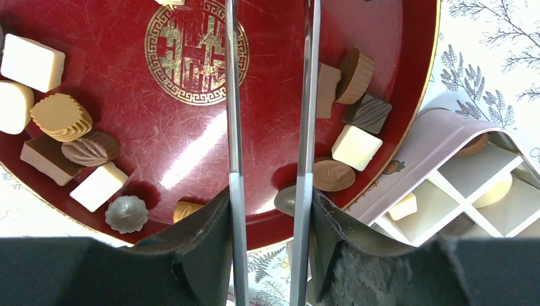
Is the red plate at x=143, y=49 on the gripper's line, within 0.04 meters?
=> No
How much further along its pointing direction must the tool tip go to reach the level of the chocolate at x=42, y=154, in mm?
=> 38 millimeters
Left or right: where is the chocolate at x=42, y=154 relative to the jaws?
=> Left
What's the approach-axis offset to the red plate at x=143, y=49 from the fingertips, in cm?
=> 9.0 centimeters
